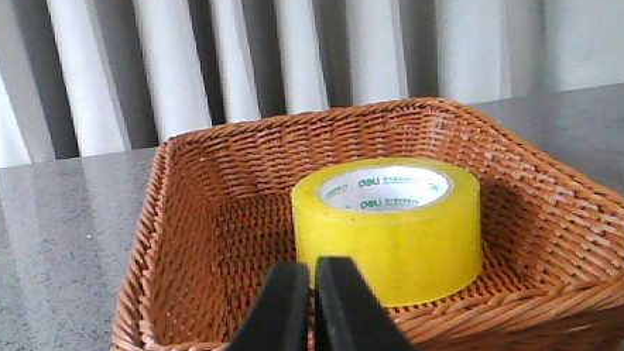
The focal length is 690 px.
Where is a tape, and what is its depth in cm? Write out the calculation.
Pixel: (403, 214)
Edges: (295, 235), (479, 228)
Size in pixels = √((479 − 295)² + (235 − 228)²) = 184 px
True size ≈ 10.4 cm
Depth = focal length × true size / size in pixels = 690 × 10.4 / 184 = 39.0 cm
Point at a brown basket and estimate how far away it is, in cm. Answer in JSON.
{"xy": [582, 264], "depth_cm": 34.7}
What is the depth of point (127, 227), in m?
0.55
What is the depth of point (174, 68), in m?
0.76
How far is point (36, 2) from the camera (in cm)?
74.6
